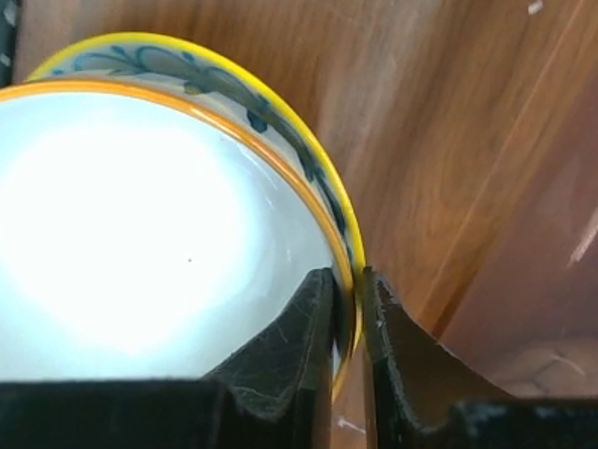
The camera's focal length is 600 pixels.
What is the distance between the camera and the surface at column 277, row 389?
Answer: About 7.7 cm
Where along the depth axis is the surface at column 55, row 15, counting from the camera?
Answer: About 19.6 cm
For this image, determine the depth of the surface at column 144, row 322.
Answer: About 19.5 cm
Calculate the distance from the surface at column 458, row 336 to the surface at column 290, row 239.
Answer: About 12.7 cm
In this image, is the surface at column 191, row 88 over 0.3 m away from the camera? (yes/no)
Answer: No
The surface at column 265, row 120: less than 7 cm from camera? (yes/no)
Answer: No
